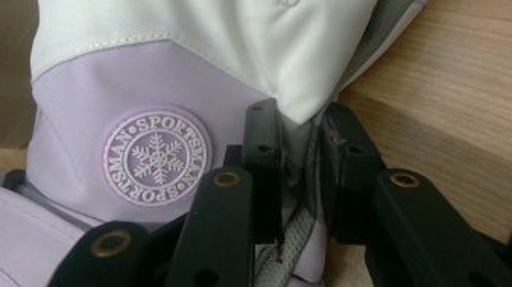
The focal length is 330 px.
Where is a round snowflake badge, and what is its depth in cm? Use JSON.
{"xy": [155, 154], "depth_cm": 9.4}
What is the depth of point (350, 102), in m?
0.127
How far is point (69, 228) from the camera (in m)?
0.091
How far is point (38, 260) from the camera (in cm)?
8.8
